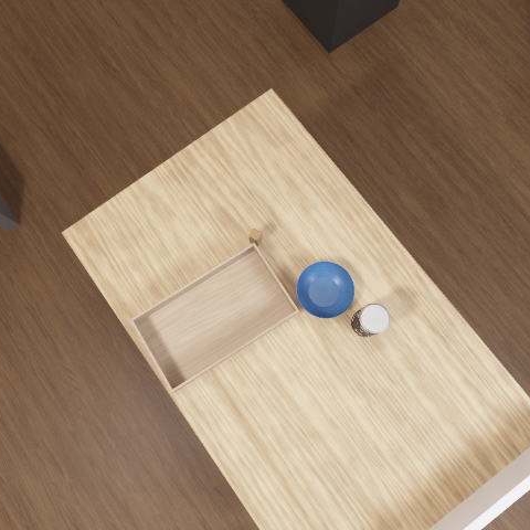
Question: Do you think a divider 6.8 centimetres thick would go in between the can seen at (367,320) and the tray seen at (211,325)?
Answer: yes

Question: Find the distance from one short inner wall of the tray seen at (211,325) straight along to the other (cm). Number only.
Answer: 33.4

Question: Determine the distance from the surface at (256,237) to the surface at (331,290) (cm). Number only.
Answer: 22.4

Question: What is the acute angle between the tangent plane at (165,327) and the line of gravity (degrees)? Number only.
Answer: 90

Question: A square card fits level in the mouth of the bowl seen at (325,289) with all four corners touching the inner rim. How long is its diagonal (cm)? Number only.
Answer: 13.5

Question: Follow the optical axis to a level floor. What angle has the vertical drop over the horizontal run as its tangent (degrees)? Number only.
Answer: 78

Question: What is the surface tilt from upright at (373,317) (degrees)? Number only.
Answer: 90

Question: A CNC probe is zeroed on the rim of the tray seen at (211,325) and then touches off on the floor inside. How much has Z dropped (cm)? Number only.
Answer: 4.7

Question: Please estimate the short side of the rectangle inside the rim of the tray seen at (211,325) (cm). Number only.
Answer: 18.4

